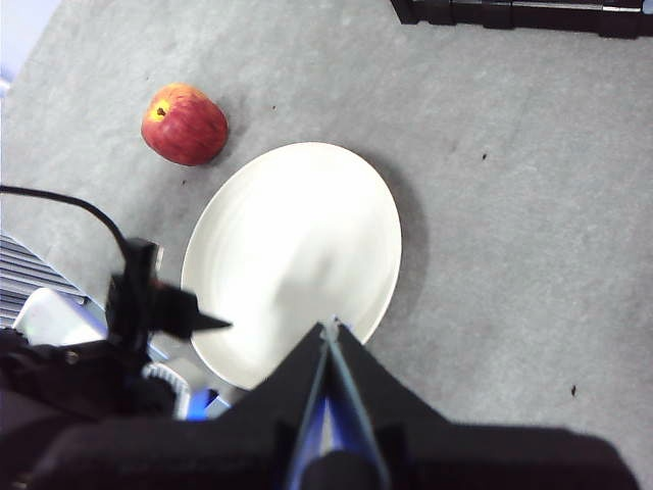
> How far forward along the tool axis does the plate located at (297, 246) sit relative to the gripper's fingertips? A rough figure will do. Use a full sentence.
The axial distance from the jaws to the plate located at (297, 246) is 0.24 m.
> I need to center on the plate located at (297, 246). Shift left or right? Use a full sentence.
To bring the tool in line with the plate located at (297, 246), nudge it left.
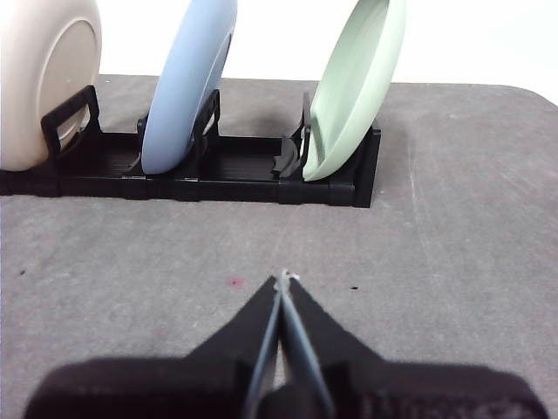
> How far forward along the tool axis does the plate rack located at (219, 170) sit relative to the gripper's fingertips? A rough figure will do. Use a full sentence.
The axial distance from the jaws to the plate rack located at (219, 170) is 0.30 m.
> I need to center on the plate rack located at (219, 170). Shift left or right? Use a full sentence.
To bring the tool in line with the plate rack located at (219, 170), nudge it left.
